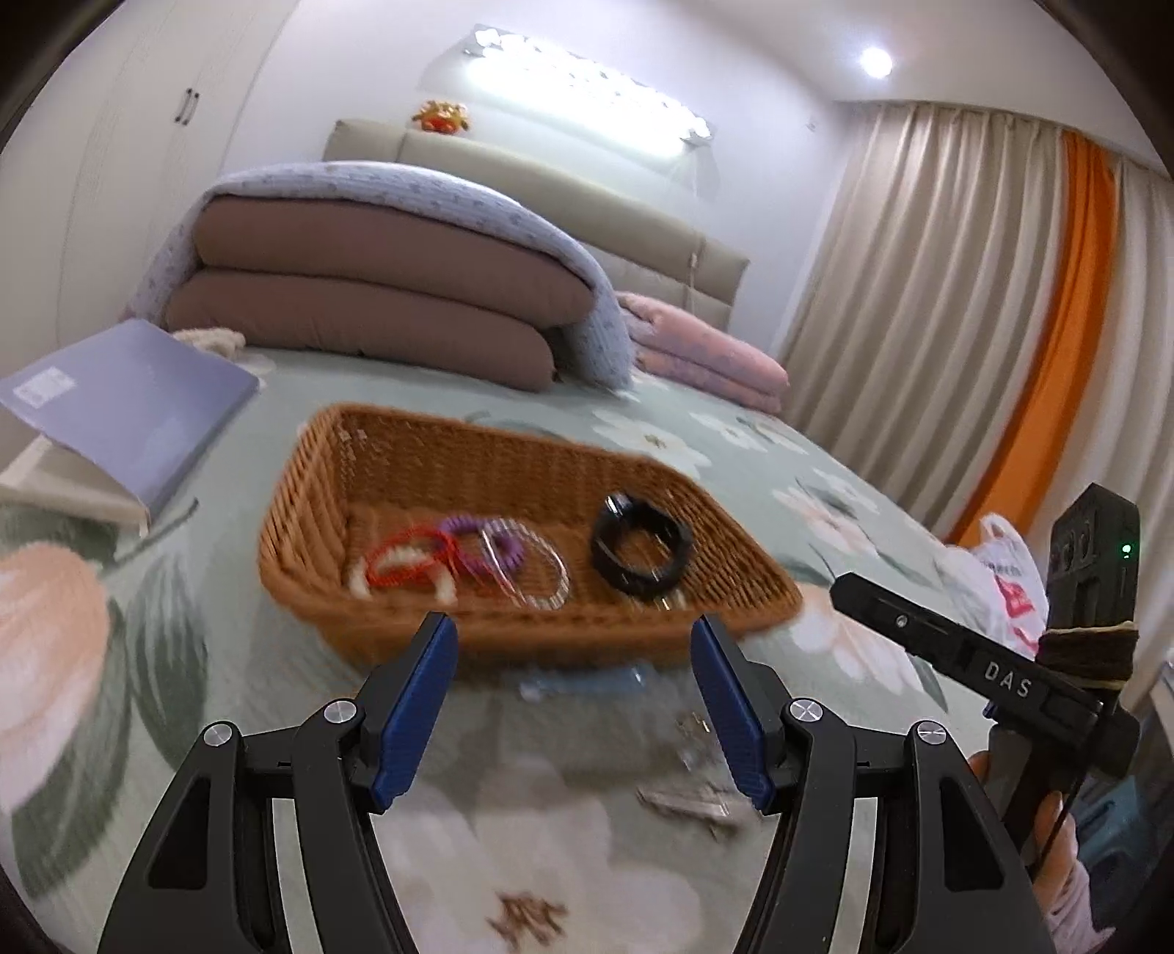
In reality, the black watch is 6.0 cm wide.
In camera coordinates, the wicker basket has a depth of 27.9 cm.
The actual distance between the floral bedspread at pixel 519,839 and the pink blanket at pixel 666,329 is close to 135.7 cm.
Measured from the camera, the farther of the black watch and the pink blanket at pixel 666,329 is the pink blanket.
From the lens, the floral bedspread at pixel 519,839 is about 14.0 cm away.
